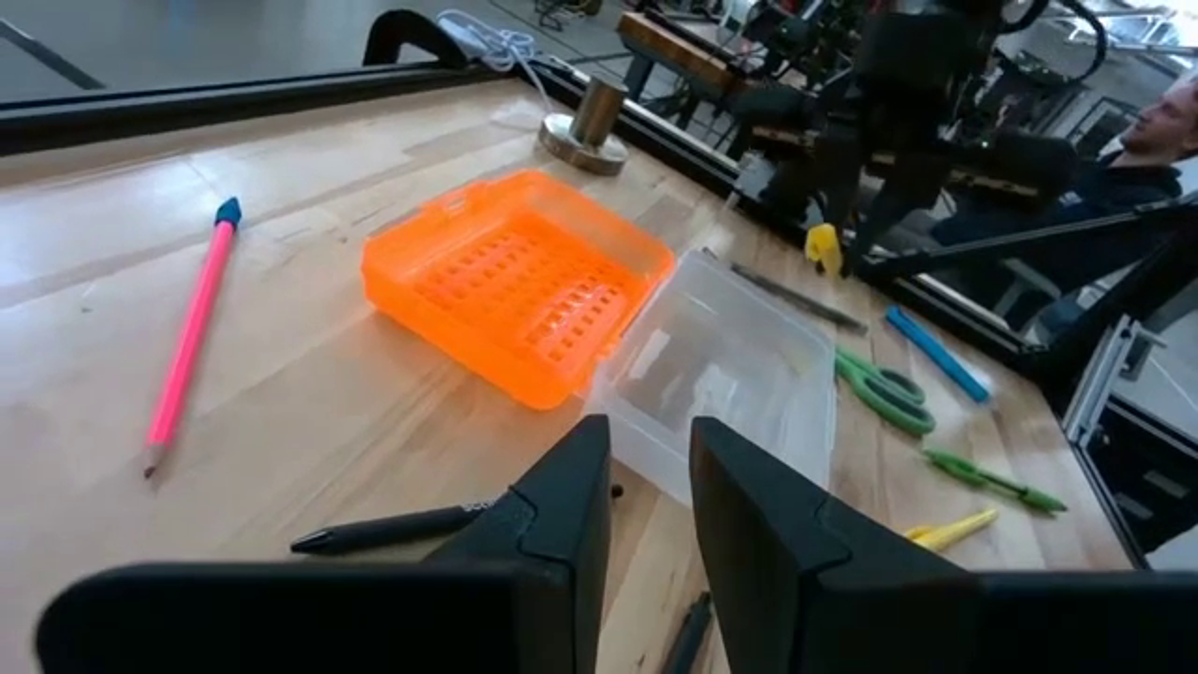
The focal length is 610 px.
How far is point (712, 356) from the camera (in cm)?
43.5
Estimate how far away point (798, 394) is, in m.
0.429
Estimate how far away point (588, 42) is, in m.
4.742
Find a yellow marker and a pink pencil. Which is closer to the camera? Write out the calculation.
Yellow marker: pixel (820, 246), depth ≈ 36.4 cm
Pink pencil: pixel (173, 399), depth ≈ 23.0 cm
Comparison: 23.0 < 36.4
Closer: pink pencil
